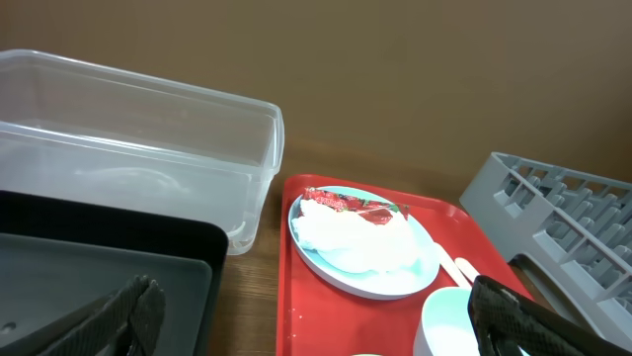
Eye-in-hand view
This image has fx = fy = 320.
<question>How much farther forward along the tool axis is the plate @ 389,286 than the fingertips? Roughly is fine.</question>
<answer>approx. 18 cm</answer>
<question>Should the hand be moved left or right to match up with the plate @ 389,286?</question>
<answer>right</answer>
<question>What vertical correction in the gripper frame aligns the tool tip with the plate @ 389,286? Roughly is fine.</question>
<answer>down 18 cm</answer>
